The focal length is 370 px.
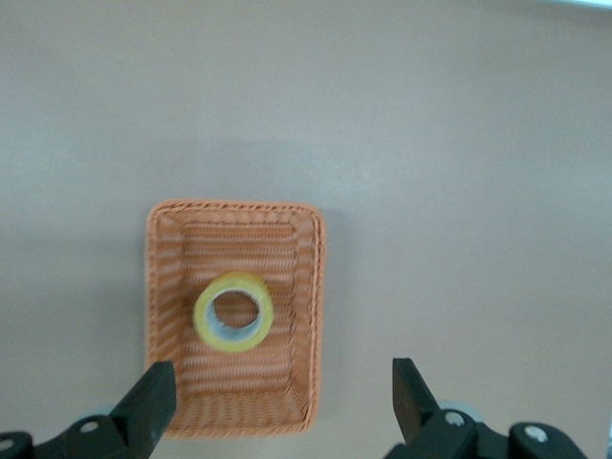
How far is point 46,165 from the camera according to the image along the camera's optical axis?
535mm

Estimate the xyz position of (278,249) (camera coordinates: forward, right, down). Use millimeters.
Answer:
(572, -46, 28)

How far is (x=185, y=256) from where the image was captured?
561mm

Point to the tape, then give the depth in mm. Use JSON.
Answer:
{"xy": [233, 311], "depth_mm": 578}

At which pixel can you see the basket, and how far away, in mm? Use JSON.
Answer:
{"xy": [311, 316], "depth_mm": 534}

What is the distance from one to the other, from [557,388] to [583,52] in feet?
1.868

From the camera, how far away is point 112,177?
545mm

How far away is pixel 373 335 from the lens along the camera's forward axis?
1.979 feet

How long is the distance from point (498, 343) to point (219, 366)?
0.467 m

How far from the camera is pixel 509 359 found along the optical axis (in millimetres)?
629

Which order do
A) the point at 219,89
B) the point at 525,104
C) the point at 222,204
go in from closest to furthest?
the point at 222,204 < the point at 219,89 < the point at 525,104

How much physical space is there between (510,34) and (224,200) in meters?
0.519

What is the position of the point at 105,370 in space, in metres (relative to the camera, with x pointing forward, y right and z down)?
(0.567, -0.313, 0.216)

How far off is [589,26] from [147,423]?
797 millimetres

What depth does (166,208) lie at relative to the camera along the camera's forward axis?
50.7 centimetres

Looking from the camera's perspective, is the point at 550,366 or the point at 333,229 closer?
the point at 333,229

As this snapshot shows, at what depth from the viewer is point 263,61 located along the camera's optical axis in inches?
21.70

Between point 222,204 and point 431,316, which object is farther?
point 431,316

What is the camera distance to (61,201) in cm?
54.1
